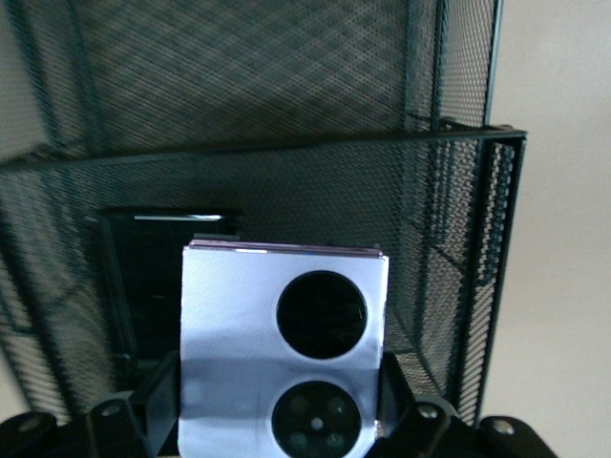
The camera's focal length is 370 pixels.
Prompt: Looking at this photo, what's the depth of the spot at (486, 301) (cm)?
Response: 20.7 cm

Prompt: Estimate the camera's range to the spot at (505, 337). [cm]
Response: 40.8 cm

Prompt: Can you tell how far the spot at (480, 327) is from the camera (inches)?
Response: 8.4 in

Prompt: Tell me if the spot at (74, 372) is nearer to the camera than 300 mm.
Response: yep

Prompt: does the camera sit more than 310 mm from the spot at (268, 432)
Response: nope

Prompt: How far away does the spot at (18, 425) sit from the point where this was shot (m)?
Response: 0.099 m

